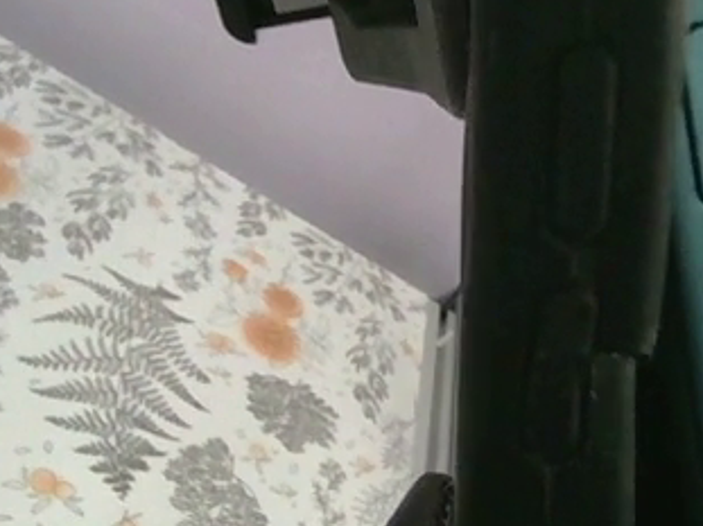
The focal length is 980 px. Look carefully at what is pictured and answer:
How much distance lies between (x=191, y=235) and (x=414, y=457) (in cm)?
20.8

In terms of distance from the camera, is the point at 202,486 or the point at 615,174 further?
the point at 202,486

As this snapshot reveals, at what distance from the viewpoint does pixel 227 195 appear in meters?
0.74

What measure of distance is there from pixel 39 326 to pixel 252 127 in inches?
11.68

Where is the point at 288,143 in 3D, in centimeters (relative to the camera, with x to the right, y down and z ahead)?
(-4.8, -9.7, 80.1)

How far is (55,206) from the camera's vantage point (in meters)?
0.62

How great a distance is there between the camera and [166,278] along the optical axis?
2.066ft

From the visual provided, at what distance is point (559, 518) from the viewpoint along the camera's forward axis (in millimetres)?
64

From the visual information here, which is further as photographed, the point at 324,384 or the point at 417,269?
the point at 417,269

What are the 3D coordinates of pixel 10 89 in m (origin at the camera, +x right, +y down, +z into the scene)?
(-0.222, -0.117, 0.683)

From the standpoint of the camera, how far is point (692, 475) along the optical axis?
70 millimetres

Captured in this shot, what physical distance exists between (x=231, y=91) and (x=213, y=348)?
0.26m

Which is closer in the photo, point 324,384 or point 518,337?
point 518,337

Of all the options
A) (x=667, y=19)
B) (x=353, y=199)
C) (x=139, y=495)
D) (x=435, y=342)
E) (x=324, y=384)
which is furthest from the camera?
(x=353, y=199)

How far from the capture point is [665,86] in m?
0.06

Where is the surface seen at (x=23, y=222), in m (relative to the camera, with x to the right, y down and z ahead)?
(-0.185, -0.025, 0.600)

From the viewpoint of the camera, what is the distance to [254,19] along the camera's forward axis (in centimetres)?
18.6

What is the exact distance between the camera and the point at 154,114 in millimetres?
800

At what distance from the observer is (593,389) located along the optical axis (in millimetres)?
61

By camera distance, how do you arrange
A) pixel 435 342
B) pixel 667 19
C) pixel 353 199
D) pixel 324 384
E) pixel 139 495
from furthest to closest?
1. pixel 353 199
2. pixel 435 342
3. pixel 324 384
4. pixel 139 495
5. pixel 667 19

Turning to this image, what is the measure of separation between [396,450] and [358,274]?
0.17 m

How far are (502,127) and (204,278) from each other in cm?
60.3
